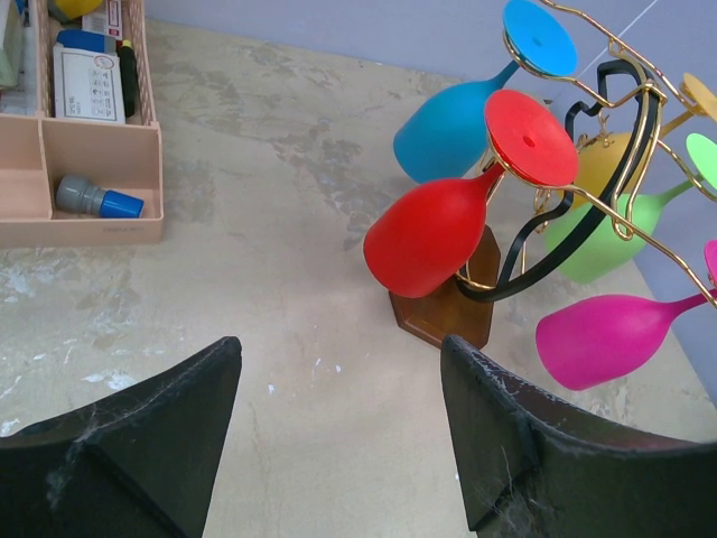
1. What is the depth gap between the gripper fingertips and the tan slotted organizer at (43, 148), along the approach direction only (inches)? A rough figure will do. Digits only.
8
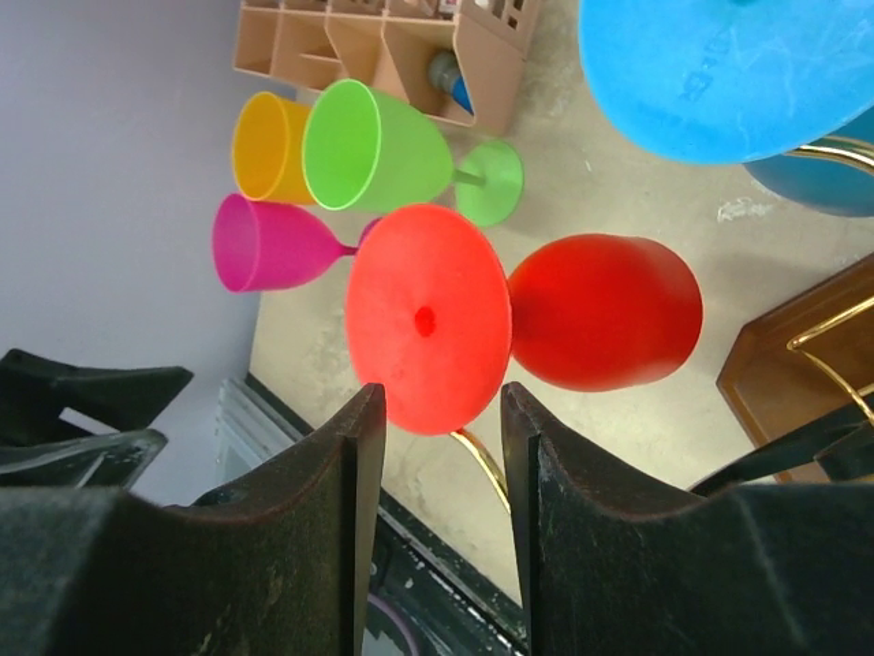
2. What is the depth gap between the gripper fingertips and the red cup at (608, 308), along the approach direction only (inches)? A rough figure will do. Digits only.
3
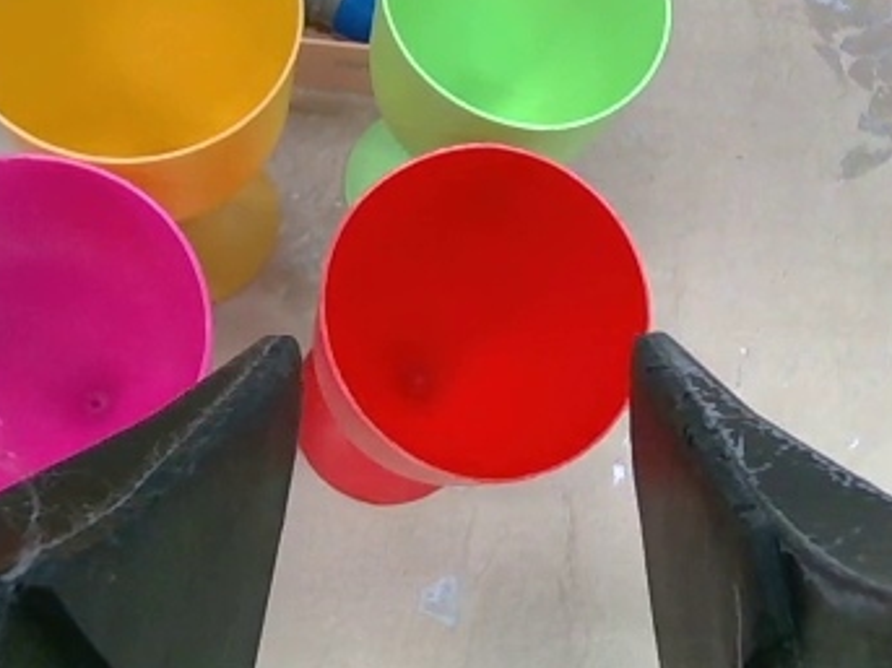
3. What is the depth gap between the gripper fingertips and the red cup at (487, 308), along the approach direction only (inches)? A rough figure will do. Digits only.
4
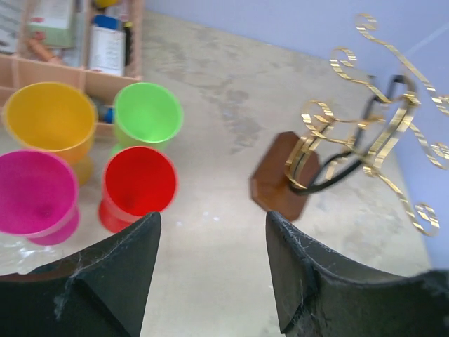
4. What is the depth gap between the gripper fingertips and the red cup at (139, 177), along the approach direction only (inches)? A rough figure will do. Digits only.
6
